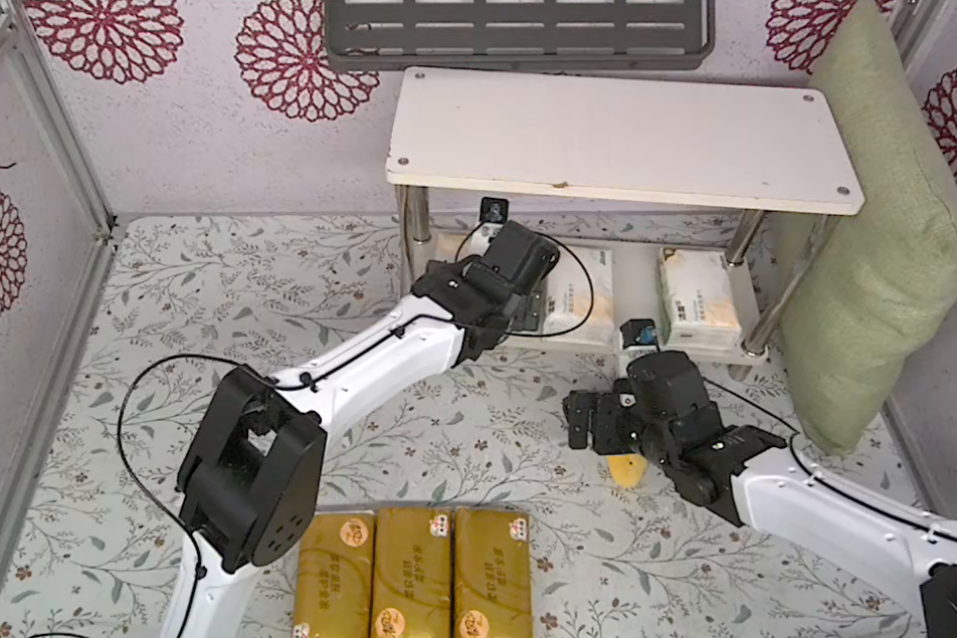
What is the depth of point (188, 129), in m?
1.148
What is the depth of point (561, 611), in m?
0.846
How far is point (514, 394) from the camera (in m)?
1.029
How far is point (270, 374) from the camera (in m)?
1.055
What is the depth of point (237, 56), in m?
1.059
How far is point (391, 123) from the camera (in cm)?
85.4
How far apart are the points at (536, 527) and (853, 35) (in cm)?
71.8
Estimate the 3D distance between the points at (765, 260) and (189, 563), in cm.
98.4
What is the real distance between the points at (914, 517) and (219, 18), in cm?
94.8
